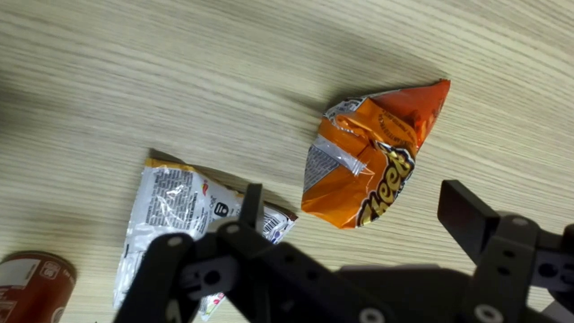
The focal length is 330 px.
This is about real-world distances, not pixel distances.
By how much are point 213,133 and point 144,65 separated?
0.062 m

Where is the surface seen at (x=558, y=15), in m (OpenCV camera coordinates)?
(0.188, -0.099, 0.230)

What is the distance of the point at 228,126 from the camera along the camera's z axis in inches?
9.09

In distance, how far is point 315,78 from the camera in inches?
8.78

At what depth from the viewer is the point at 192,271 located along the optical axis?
0.101 m

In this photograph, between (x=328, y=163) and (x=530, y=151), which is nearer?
(x=328, y=163)

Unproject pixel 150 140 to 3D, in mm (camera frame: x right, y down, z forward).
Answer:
(-97, -12, 227)

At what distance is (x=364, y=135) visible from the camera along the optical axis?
0.202 meters

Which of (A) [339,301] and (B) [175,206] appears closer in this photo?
(A) [339,301]

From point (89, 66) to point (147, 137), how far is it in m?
0.055

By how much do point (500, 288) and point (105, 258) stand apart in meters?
0.292

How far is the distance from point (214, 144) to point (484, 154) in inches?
9.13

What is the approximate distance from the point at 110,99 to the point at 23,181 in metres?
0.091

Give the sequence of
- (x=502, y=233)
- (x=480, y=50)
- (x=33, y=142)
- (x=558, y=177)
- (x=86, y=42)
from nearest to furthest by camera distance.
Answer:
(x=502, y=233) → (x=86, y=42) → (x=33, y=142) → (x=480, y=50) → (x=558, y=177)

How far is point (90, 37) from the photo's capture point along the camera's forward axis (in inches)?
7.35

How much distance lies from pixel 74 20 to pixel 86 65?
2.5 centimetres

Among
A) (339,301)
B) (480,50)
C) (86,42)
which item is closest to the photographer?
(339,301)

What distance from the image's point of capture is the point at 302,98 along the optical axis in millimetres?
230

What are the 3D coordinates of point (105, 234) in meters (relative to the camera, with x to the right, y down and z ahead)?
(-0.148, 0.062, 0.263)

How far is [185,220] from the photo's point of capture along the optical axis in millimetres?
243

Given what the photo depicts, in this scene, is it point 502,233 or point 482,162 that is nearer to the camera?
point 502,233

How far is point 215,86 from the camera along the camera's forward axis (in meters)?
0.214

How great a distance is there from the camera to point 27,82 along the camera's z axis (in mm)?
194
